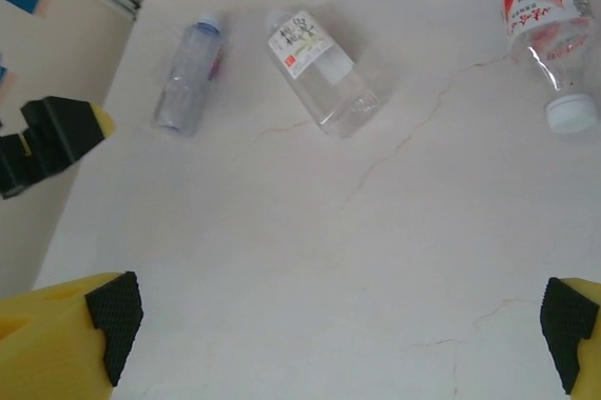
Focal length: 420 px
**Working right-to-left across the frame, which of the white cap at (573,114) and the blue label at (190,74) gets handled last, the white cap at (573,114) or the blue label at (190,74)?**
the blue label

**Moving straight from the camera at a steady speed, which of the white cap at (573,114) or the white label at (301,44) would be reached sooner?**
the white cap

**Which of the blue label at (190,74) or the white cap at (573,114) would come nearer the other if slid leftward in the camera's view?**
the white cap

